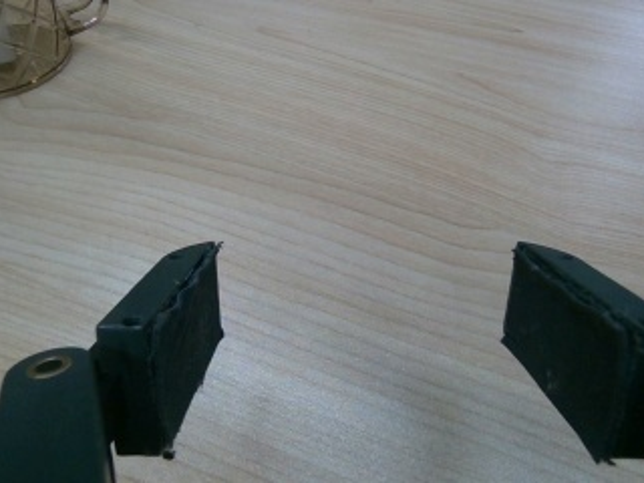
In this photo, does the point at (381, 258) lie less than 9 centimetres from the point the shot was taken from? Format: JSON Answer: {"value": false}
